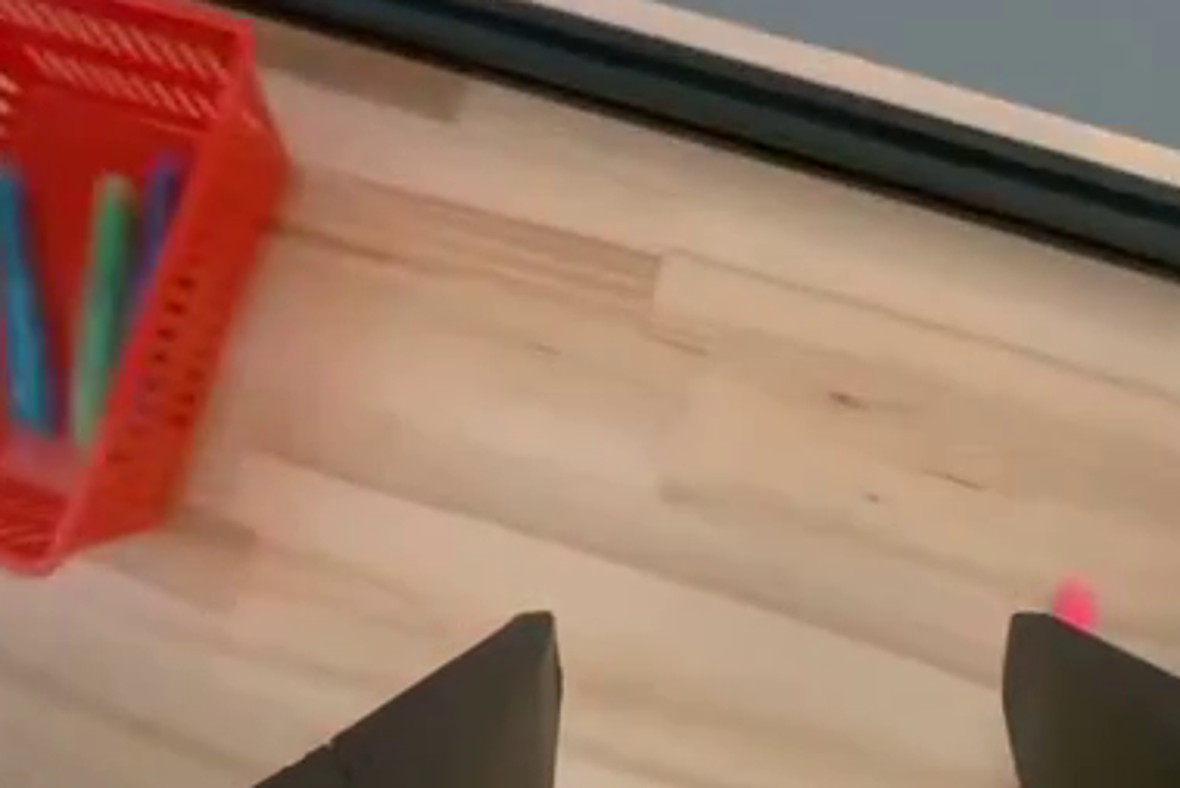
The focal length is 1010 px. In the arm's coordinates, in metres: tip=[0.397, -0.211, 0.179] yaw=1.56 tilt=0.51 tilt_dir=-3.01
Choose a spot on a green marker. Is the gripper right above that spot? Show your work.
Green marker: at (104, 278)
Going straight down, the gripper lands at: (780, 639)
Gap right in the picture ≈ -0.205 m
Gap up in the picture ≈ 0.109 m
Picture right, in the arm's axes = (cos(yaw), sin(yaw)) = (cos(1.56), sin(1.56)) = (0.011, 1.000)
Picture up, in the arm's axes = (-sin(yaw), cos(yaw)) = (-1.000, 0.011)
Move = gap right * picture right + gap up * picture up = -0.205 * (0.011, 1.000) + 0.109 * (-1.000, 0.011) = (-0.111, -0.204) m
New position = tip + move = (0.397, -0.211) + (-0.111, -0.204) = (0.286, -0.415) m
Distance to move = sqrt((-0.111)^2 + (-0.204)^2) = 0.232 m
Lined up (within 0.02 m)? 0.232 >= 0.02, so no
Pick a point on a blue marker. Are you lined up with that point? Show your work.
Blue marker: at (23, 328)
Going straight down, the gripper lands at: (780, 639)
Gap right in the picture ≈ -0.228 m
Gap up in the picture ≈ 0.093 m
Picture right, in the arm's axes = (cos(yaw), sin(yaw)) = (cos(1.56), sin(1.56)) = (0.011, 1.000)
Picture up, in the arm's axes = (-sin(yaw), cos(yaw)) = (-1.000, 0.011)
Move = gap right * picture right + gap up * picture up = -0.228 * (0.011, 1.000) + 0.093 * (-1.000, 0.011) = (-0.096, -0.227) m
New position = tip + move = (0.397, -0.211) + (-0.096, -0.227) = (0.301, -0.438) m
Distance to move = sqrt((-0.096)^2 + (-0.227)^2) = 0.246 m
Lined up (within 0.02 m)? 0.246 >= 0.02, so no
